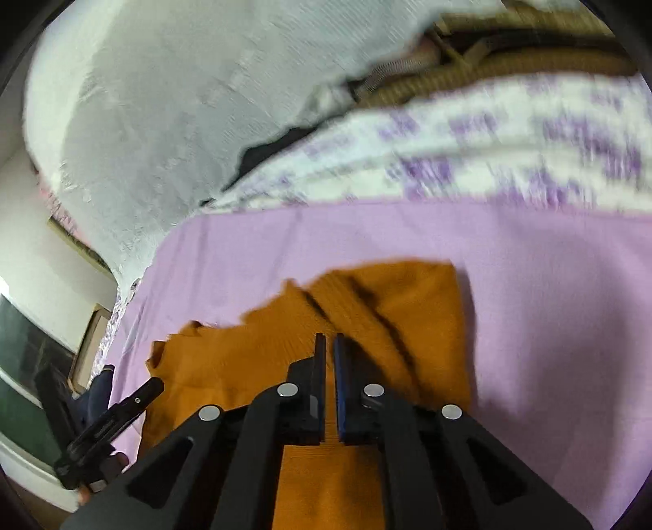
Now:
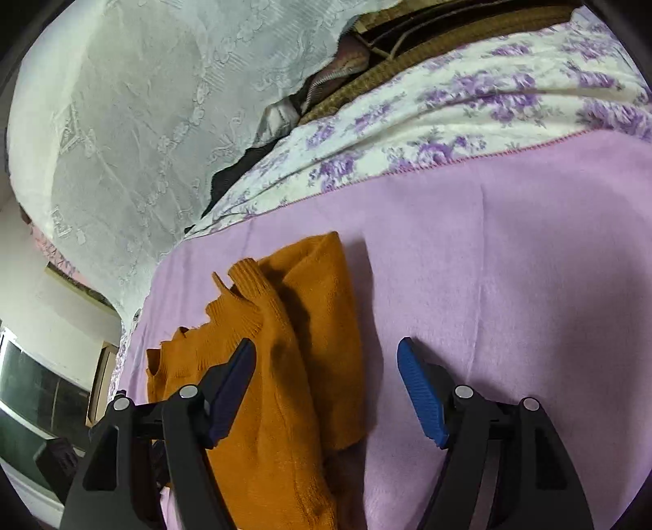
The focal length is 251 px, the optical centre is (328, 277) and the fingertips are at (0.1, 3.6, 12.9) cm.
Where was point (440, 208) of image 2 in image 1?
[557, 261]
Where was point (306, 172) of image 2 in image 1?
[381, 168]
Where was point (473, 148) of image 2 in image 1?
[585, 200]
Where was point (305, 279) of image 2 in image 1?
[410, 317]
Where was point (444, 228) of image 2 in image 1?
[562, 283]
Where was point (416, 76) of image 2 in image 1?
[514, 94]
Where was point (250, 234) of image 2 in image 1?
[297, 225]
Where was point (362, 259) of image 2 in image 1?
[467, 297]
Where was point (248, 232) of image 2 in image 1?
[293, 223]
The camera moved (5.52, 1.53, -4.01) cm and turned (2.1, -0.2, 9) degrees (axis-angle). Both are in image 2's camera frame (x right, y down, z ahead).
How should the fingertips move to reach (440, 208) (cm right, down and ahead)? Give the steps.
Match in image 1: (557, 261)
Lens distortion: too large to triangulate
Depth ≈ 13.1 cm
Right of the camera ≈ 6.5 cm
Down from the camera ≈ -3.9 cm
From the fingertips = (right, down, depth) - fingertips = (6.5, -3.9, 13.1) - (0.1, 3.6, 12.9) = (6.4, -7.5, 0.2) cm
If I closed now, would that point be between the fingertips? no
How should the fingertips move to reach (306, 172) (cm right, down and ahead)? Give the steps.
Match in image 1: (381, 168)
Lens distortion: too large to triangulate
Depth ≈ 24.1 cm
Right of the camera ≈ -2.2 cm
Down from the camera ≈ -10.8 cm
From the fingertips = (right, down, depth) - fingertips = (-2.2, -10.8, 24.1) - (0.1, 3.6, 12.9) = (-2.3, -14.4, 11.2) cm
If I closed now, would that point be between the fingertips? no
